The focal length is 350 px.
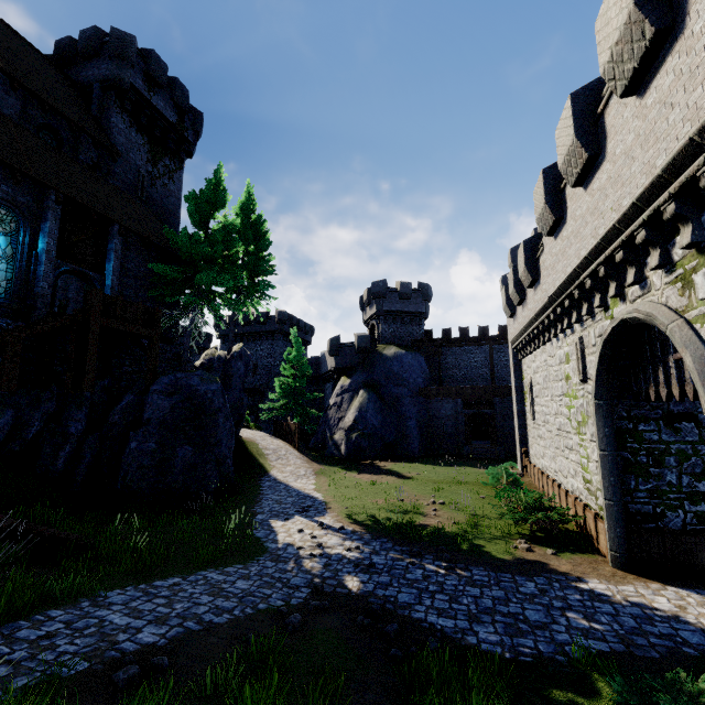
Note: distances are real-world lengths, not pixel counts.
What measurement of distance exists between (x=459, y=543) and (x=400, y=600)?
411 cm

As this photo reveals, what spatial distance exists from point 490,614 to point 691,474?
692cm

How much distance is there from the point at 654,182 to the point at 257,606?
37.1 feet

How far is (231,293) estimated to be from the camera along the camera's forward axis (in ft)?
81.5

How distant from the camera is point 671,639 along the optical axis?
6.77 meters

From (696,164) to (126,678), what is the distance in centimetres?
1107

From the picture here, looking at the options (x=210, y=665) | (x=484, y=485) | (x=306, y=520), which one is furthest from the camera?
(x=484, y=485)

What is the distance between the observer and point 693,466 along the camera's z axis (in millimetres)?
9594

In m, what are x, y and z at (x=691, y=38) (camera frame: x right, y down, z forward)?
(5.03, -4.67, 5.23)

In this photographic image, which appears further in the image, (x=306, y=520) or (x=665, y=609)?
(x=306, y=520)

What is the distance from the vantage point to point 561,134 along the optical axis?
9.52 m

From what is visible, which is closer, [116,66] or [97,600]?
[97,600]

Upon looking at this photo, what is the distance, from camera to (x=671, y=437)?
9.82 metres

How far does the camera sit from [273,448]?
2641 cm

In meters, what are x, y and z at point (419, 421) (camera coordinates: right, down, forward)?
(5.86, 6.05, 31.00)

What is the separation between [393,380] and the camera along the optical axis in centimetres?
3269

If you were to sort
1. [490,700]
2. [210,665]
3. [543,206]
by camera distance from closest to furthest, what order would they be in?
1. [490,700]
2. [210,665]
3. [543,206]

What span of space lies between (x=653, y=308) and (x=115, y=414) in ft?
62.3

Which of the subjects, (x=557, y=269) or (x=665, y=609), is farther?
(x=557, y=269)

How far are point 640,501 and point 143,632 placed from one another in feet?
40.0

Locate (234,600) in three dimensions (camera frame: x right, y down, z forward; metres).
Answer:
(-2.56, 5.37, 7.62)

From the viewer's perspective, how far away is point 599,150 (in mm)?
8398

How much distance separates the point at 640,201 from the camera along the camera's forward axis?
6820 millimetres
